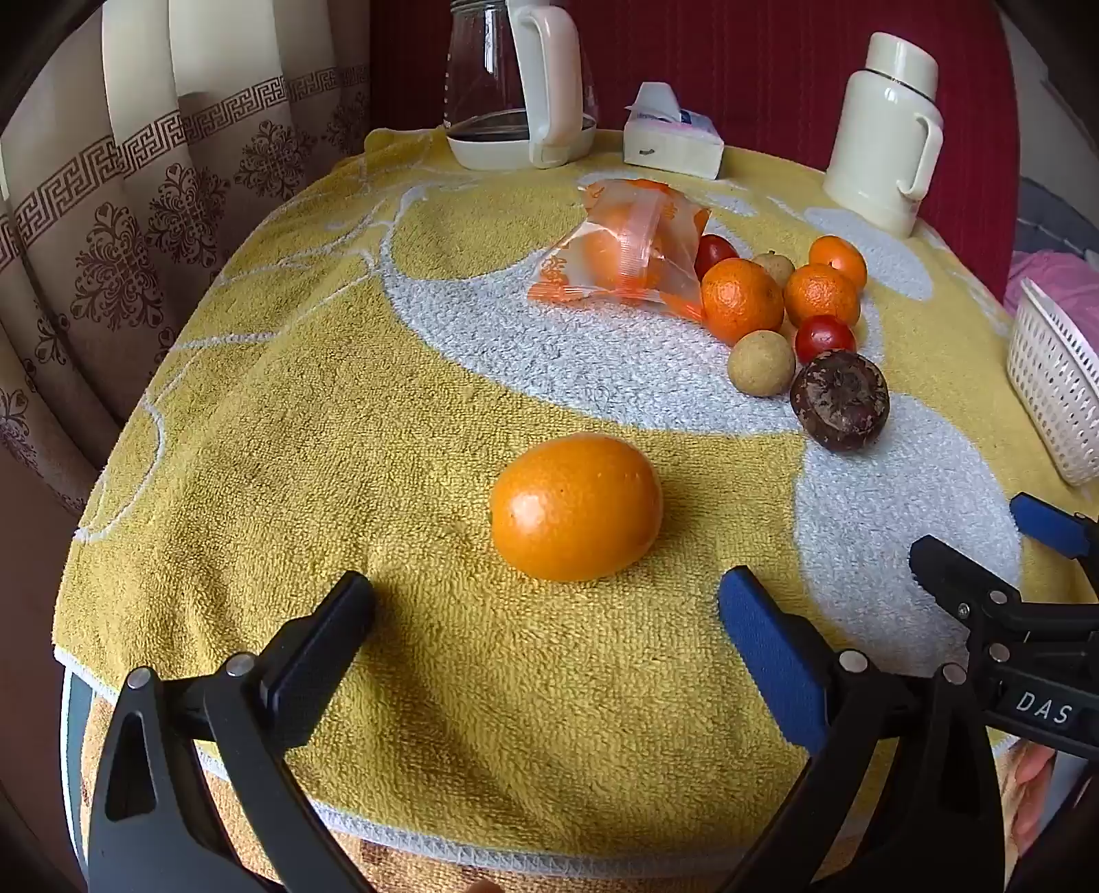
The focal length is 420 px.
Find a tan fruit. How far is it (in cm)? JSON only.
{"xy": [761, 360], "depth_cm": 14.0}
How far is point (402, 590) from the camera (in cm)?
10.9
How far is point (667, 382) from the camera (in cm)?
15.8
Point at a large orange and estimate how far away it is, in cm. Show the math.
Location: (578, 507)
Edges: (491, 512), (662, 502)
Size in pixels = √((662 − 491)² + (512 − 502)²) = 171 px
Real size ≈ 4.2 cm
Distance = focal length × real size ÷ size in pixels = 420 × 4.2 ÷ 171 = 10.3 cm
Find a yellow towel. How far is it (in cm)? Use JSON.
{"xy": [337, 411], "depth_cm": 15.4}
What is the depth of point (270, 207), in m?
0.478
